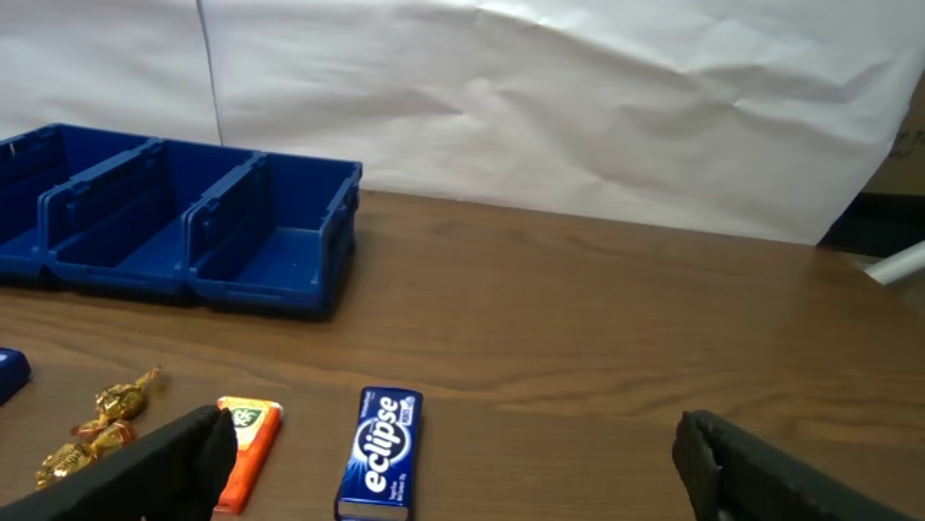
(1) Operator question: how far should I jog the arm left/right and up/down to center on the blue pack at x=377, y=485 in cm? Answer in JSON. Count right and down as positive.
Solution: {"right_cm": -4.4, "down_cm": 14.1}
